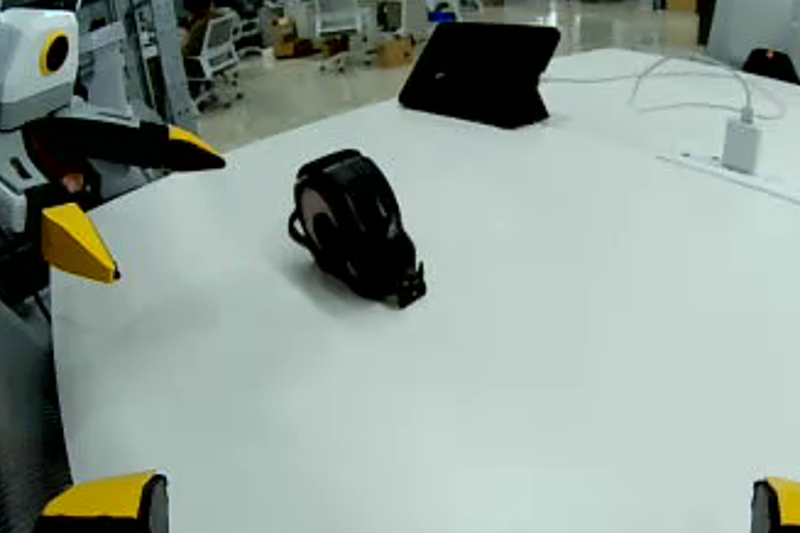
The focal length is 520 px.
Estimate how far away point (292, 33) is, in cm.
500.1
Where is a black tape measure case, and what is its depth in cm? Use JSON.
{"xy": [343, 218], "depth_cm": 32.5}
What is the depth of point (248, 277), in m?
0.370
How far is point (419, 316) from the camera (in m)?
0.317
